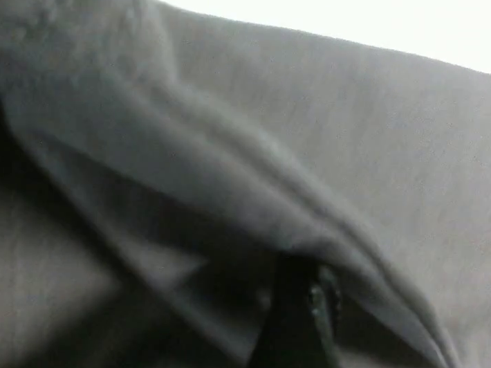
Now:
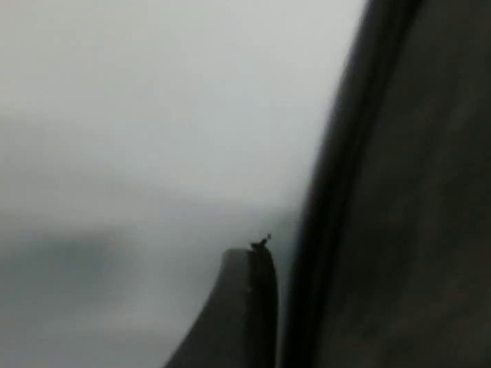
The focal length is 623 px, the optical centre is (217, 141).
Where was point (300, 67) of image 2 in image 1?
out of view
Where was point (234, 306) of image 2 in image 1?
on the gripper
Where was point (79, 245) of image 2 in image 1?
out of view
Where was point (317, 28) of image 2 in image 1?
out of view
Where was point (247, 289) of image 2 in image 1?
on the gripper
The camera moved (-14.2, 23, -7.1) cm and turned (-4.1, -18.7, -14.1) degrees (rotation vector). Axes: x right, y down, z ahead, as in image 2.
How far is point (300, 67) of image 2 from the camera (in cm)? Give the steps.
In image 1: out of view, so can't triangulate
Depth by eye: about 17.9 cm
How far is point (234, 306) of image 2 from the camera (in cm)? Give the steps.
In image 1: it moves with the camera, so can't triangulate
Depth by eye: about 9.2 cm
